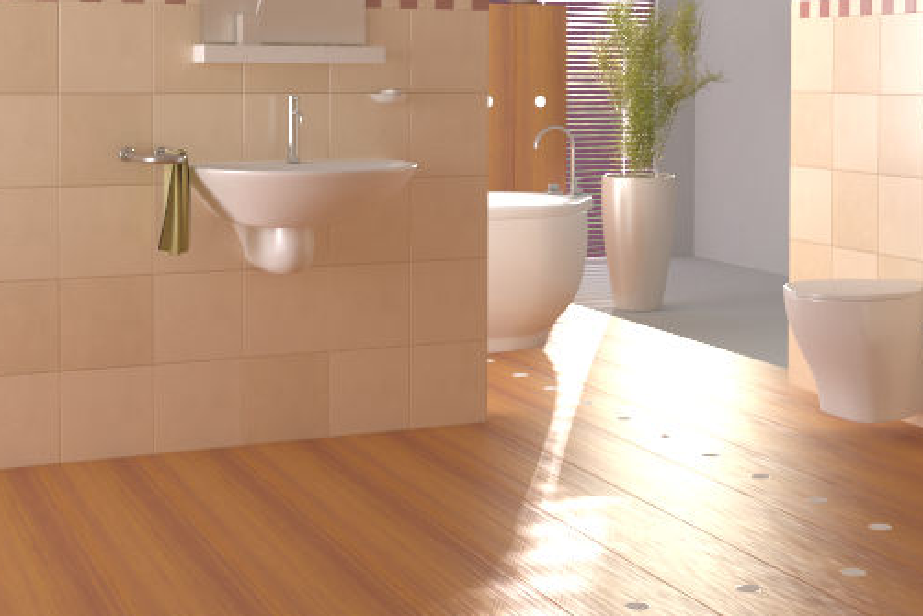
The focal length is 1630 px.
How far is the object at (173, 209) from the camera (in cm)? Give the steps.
Edge pixels: (184, 152), (170, 254)
True size ~ 29.3 cm
Apparent size = sqrt((184 - 170)**2 + (254 - 152)**2) = 103 px
Distance from the camera = focal length * true size / apparent size = 1630 * 29.3 / 103 = 463.7 cm
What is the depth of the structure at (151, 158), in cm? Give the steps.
Edge pixels: (118, 155), (186, 156)
True size ~ 19.3 cm
Apparent size = sqrt((186 - 118)**2 + (156 - 155)**2) = 68 px
Distance from the camera = focal length * true size / apparent size = 1630 * 19.3 / 68 = 462.6 cm
